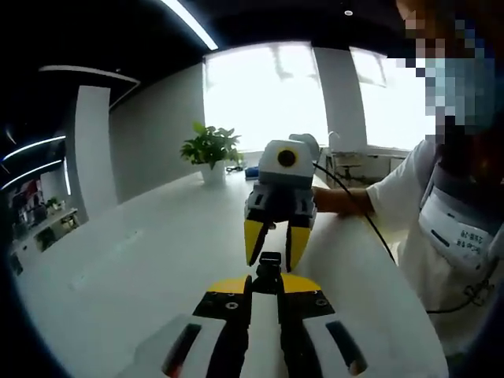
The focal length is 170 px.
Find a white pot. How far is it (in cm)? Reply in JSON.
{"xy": [214, 176], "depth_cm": 93.1}
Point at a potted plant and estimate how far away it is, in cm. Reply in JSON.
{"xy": [213, 147], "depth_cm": 87.9}
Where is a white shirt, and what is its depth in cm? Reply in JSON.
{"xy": [398, 204], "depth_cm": 27.4}
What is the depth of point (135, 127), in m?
2.346
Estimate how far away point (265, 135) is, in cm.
226.0
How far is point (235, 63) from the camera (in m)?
1.949
